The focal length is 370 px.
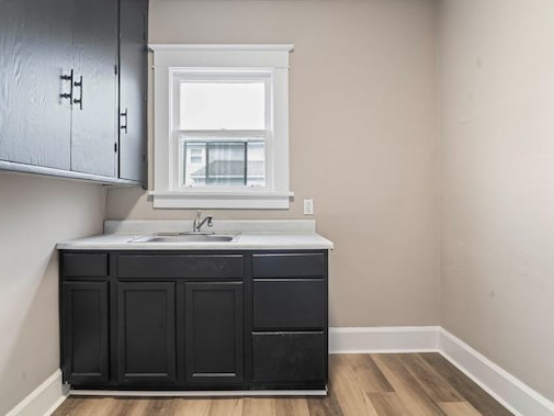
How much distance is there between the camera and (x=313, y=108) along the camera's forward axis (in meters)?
2.85

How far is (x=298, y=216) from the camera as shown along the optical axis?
286 centimetres

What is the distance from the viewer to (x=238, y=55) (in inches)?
110

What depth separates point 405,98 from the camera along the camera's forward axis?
113 inches

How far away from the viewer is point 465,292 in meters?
2.58

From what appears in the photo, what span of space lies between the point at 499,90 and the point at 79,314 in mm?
2761

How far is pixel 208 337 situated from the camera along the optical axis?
7.07 ft

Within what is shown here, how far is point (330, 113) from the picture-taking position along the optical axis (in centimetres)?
285

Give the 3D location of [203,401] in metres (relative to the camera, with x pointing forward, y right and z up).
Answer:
(2.15, -0.43, -1.12)

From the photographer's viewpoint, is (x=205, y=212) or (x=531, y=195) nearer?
(x=531, y=195)

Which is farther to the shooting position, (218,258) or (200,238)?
(200,238)

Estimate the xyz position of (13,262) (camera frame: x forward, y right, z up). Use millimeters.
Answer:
(1720, -1266, -263)

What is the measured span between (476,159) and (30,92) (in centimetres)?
245

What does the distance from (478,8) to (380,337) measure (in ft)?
7.71

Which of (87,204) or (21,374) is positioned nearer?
(21,374)

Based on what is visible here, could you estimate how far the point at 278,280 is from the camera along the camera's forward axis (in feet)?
7.18

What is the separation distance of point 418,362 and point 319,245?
1.24m

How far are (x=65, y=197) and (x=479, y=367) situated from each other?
2.76m

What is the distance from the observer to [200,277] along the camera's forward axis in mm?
2152

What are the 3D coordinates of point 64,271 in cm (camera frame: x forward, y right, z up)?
(211, -124, -37)

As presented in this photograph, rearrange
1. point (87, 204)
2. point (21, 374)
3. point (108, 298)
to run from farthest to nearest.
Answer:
point (87, 204) → point (108, 298) → point (21, 374)

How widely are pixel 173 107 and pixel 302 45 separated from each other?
110 centimetres

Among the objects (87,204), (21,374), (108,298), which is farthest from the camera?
(87,204)
